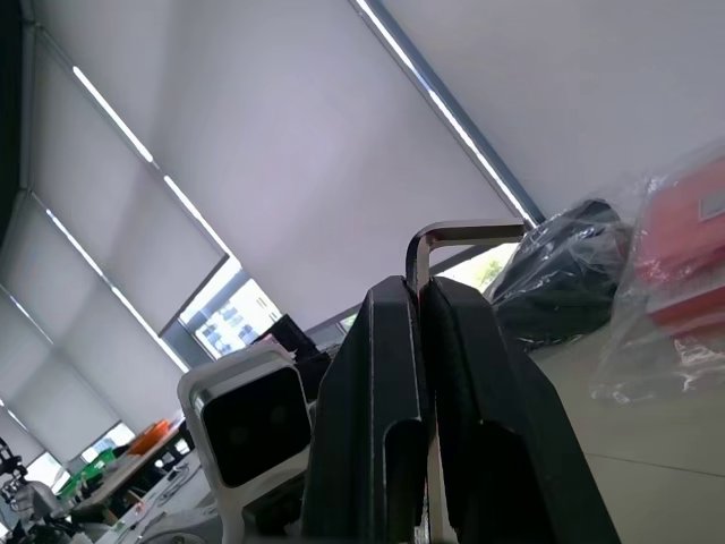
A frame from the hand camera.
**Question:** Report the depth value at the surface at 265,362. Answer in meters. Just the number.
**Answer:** 0.182

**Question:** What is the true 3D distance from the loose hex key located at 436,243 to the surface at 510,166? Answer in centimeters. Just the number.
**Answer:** 106.4

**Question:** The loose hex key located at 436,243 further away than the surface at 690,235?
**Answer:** Nope.

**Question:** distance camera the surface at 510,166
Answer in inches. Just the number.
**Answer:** 42.4

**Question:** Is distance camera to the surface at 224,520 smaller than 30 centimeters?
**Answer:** Yep.

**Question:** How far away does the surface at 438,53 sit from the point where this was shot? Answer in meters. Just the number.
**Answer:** 1.029

